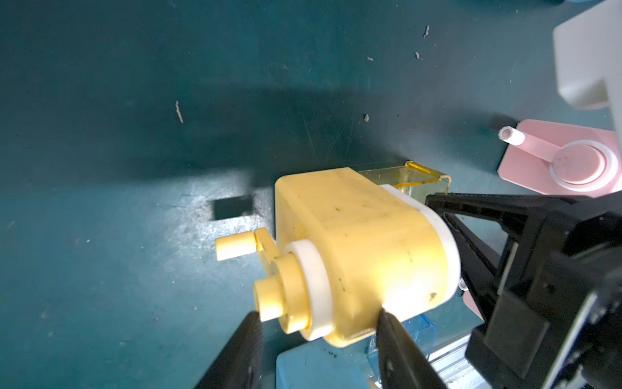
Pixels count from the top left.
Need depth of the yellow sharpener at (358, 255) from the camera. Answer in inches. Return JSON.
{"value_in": 3.5}
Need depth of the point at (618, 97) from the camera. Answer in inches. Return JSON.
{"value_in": 3.0}
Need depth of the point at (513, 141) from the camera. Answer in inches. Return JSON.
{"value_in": 7.9}
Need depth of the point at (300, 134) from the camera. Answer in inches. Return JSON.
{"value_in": 5.6}
